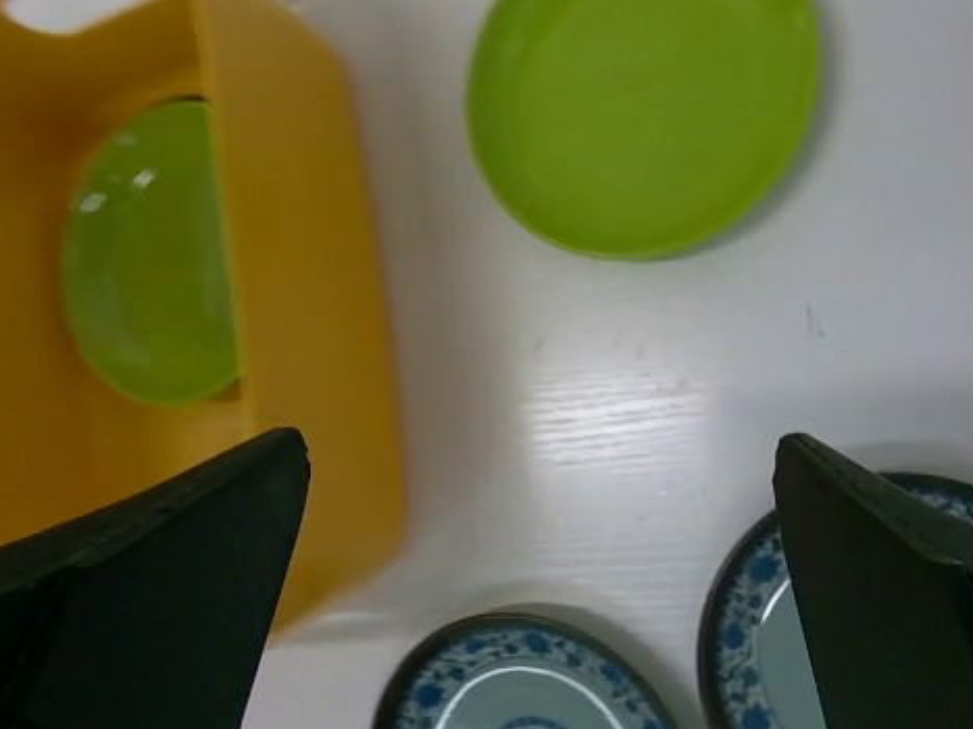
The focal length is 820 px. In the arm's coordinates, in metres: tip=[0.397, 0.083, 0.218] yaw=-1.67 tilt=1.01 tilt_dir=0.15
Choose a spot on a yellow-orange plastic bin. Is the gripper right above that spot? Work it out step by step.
Yellow-orange plastic bin: pixel (5, 442)
Going straight down, the gripper lands at: (734, 434)
Offset right in the picture: about -0.338 m
Offset up in the picture: about -0.008 m
Picture right, in the arm's axes = (cos(yaw), sin(yaw)) = (cos(-1.67), sin(-1.67)) = (-0.099, -0.995)
Picture up, in the arm's axes = (-sin(yaw), cos(yaw)) = (0.995, -0.099)
Move = offset right * picture right + offset up * picture up = -0.338 * (-0.099, -0.995) + (-0.008) * (0.995, -0.099) = (0.026, 0.337) m
Target = tip + move = (0.397, 0.083) + (0.026, 0.337) = (0.423, 0.420) m
Distance to move = sqrt(0.026^2 + 0.337^2) = 0.338 m
Lined up (within 0.02 m)? 0.338 >= 0.02, so no
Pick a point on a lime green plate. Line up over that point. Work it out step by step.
Lime green plate: pixel (644, 80)
Going straight down, the gripper lands at: (734, 434)
Offset right in the picture: about -0.034 m
Offset up in the picture: about 0.151 m
Picture right, in the arm's axes = (cos(yaw), sin(yaw)) = (cos(-1.67), sin(-1.67)) = (-0.099, -0.995)
Picture up, in the arm's axes = (-sin(yaw), cos(yaw)) = (0.995, -0.099)
Move = offset right * picture right + offset up * picture up = -0.034 * (-0.099, -0.995) + 0.151 * (0.995, -0.099) = (0.154, 0.019) m
Target = tip + move = (0.397, 0.083) + (0.154, 0.019) = (0.551, 0.102) m
Distance to move = sqrt(0.154^2 + 0.019^2) = 0.155 m
Lined up already (within 0.02 m)? 0.155 >= 0.02, so no
